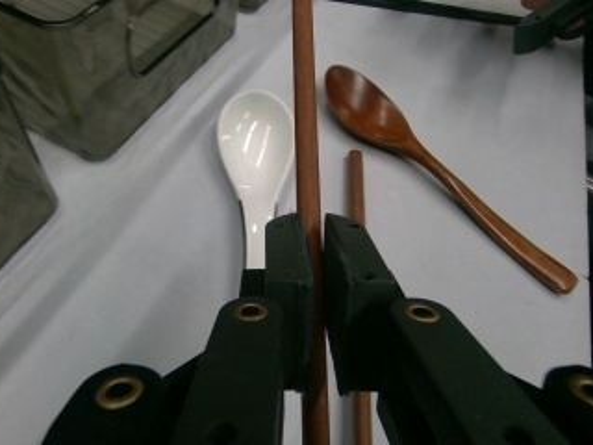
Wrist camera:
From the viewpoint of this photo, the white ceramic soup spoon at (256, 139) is twenty-one centimetres away.
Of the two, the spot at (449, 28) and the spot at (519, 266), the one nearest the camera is the spot at (519, 266).
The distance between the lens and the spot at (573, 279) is twenty-one centimetres.
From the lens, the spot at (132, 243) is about eighteen centimetres away.
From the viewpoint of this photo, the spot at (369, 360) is eight centimetres away.
